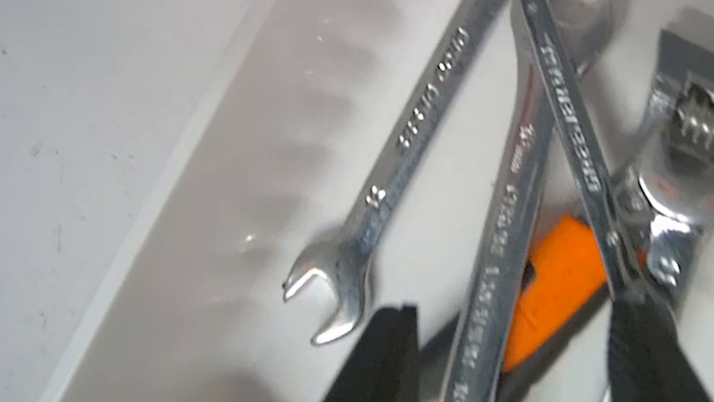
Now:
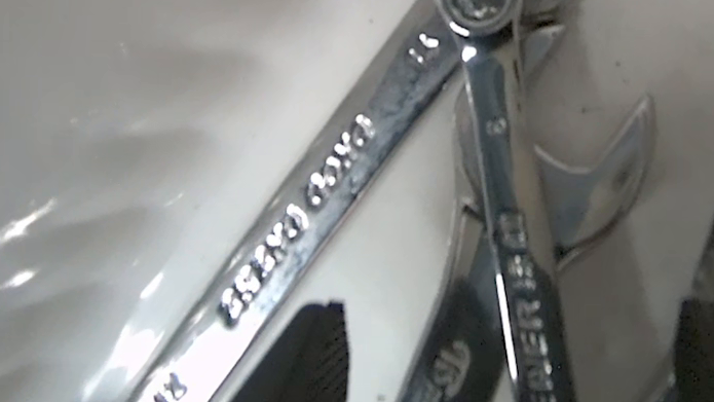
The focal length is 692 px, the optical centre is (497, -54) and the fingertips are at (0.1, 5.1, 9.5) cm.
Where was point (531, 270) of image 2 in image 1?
[561, 74]
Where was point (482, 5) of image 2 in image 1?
out of view
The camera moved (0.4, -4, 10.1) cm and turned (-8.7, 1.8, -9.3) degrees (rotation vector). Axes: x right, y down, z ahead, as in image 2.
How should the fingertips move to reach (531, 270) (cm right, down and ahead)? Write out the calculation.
Same point in image 1: (561, 74)
Lens distortion: small
Corrected for the turn = (561, 74) rotated by (8.7, -1.8, 9.3) degrees = (526, -26)
Disparity in y = -26 - 270 = -296 px
Pixels from centre = -26 - (-54) = 28 px
Depth = (focal length * move down - pixels from centre * move ahead) / disparity = (692 * (-4) - 28 * 10.1) / (-296) = (-2768 - 282.8) / (-296) = -3050.8 / (-296) = 10.3 cm
Right of the camera: about 0.5 cm
Down from the camera: about 4.5 cm
From the fingertips = (right, down, depth) - fingertips = (0.5, 4.5, 10.3) - (0.1, 5.1, 9.5) = (0.4, -0.6, 0.8) cm
Between the fingers? maybe
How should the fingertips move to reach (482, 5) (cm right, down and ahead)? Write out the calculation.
Same point in image 1: out of view, so can't triangulate
Depth by eye: about 11.6 cm
Right of the camera = (x - centre x) * depth / focal length = (482 - 497) * 11.6 / 692 = -0.3 cm
Down from the camera = (y - centre y) * depth / focal length = (5 - (-54)) * 11.6 / 692 = 1.0 cm
From the fingertips = (right, down, depth) - fingertips = (-0.3, 1.0, 11.6) - (0.1, 5.1, 9.5) = (-0.4, -4.1, 2.1) cm
Between the fingers? no
